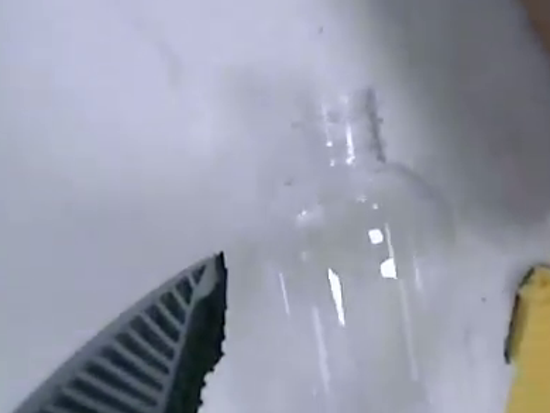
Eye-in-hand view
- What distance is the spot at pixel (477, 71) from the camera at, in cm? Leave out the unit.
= 15.0
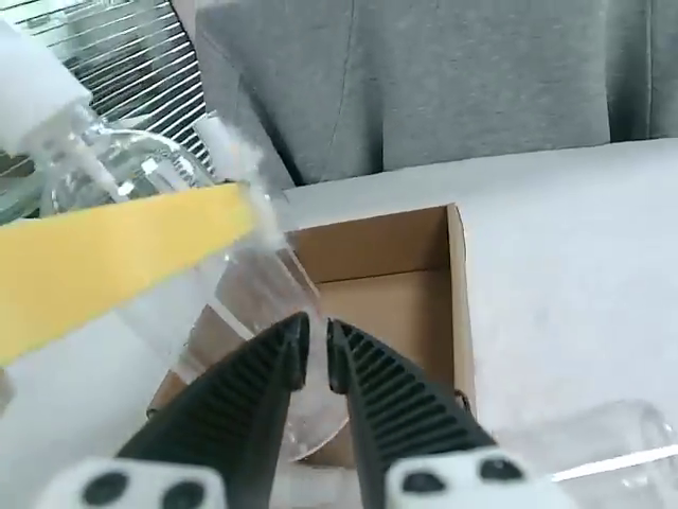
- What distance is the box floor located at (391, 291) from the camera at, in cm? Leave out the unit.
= 35.5
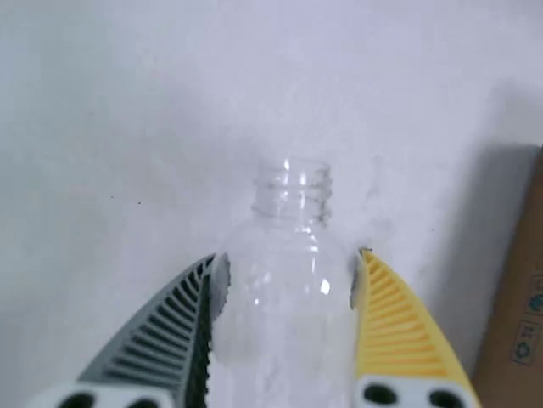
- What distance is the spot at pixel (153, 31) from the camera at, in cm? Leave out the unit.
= 20.8
